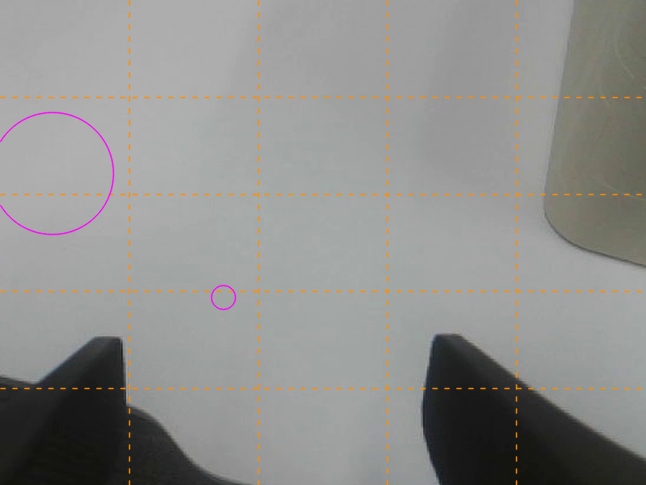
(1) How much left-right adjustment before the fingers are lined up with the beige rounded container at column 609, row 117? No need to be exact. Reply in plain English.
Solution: 17 centimeters right to line up with the beige rounded container at column 609, row 117.
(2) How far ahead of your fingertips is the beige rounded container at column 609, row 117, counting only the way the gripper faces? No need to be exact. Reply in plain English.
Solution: Something like 19 centimeters.
